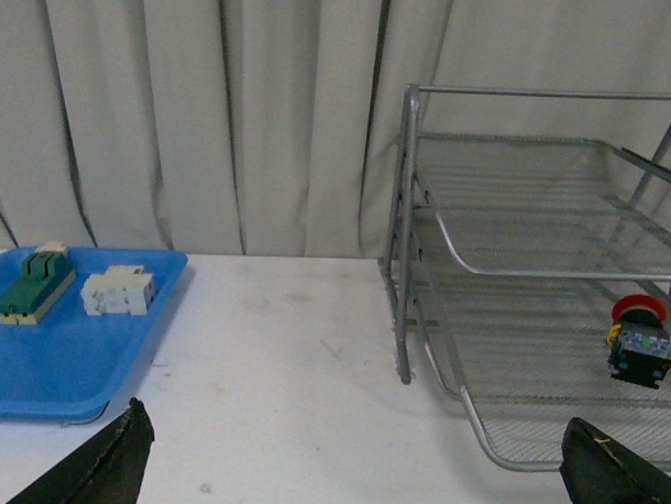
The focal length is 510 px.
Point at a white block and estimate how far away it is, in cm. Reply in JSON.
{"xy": [120, 290], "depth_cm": 60.1}
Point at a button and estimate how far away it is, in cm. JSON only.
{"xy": [639, 343], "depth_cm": 37.3}
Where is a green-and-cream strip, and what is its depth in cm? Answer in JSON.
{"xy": [35, 285], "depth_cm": 62.4}
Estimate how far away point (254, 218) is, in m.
0.717
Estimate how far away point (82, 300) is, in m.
0.644
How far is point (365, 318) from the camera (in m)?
0.619
